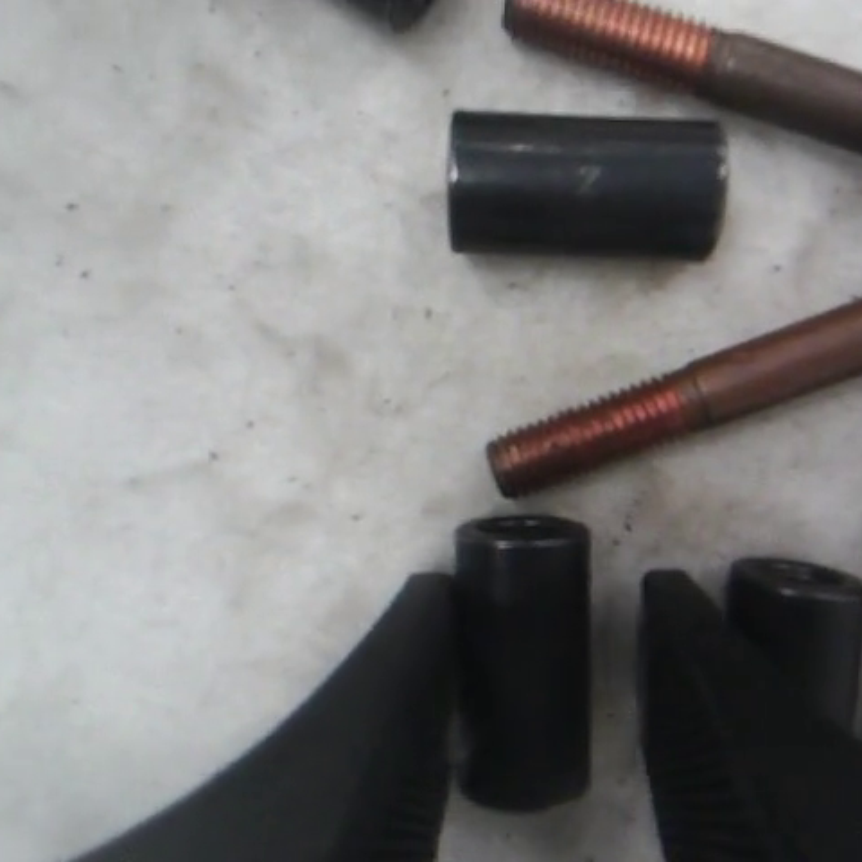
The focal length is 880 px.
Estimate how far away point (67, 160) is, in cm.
11.6
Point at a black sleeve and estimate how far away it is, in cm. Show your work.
Location: (523, 690)
Opposite edges: (520, 514), (524, 810)
Span in the image = √((524 − 520)² + (810 − 514)²) = 296 px
True span ≈ 3.5 cm
Distance from the camera = focal length × true span ÷ span in the image = 880 × 3.5 ÷ 296 = 10.4 cm
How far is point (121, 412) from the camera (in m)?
0.119
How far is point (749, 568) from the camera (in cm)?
11.9
